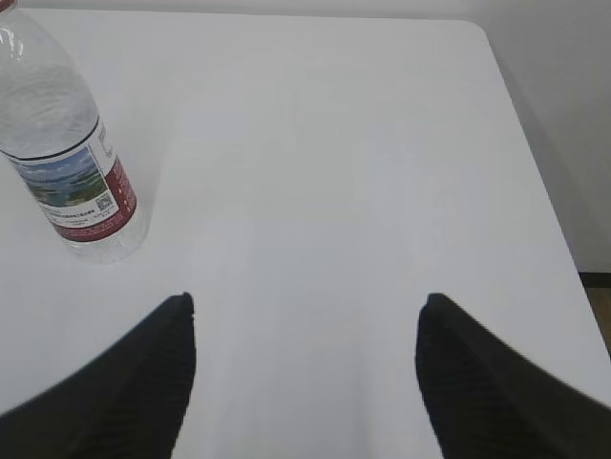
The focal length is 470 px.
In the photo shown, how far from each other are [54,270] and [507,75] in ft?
1.95

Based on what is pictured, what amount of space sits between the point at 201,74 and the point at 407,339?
364 millimetres

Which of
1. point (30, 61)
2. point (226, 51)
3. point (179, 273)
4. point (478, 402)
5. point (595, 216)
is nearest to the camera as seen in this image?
point (478, 402)

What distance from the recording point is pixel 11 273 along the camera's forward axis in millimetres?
373

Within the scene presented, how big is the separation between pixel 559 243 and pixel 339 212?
0.621 feet

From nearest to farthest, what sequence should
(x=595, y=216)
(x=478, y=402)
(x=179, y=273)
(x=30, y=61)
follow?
(x=478, y=402) → (x=30, y=61) → (x=179, y=273) → (x=595, y=216)

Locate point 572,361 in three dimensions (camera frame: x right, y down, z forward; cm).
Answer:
(19.1, 10.8, 34.1)

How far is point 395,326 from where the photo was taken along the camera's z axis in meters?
0.35

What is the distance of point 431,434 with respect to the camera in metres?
0.31

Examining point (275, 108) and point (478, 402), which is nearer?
point (478, 402)

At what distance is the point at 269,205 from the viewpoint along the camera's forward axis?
419mm

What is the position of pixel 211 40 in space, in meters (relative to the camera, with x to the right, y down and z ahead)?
(-0.116, -0.206, 0.567)

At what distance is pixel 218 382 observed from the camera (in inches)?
12.78

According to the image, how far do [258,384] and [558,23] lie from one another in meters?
0.55

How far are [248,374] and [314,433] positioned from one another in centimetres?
5.9

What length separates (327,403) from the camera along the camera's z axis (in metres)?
0.32

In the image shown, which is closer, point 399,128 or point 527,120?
point 399,128

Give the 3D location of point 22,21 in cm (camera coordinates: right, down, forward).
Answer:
(-15.1, -10.1, 24.9)

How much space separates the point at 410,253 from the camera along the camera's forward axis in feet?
1.29

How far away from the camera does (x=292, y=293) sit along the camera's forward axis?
36.7 cm

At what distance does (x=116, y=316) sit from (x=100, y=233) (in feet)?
0.21

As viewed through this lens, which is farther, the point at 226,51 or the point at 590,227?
the point at 590,227

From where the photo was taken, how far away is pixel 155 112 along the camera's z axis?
19.28 inches
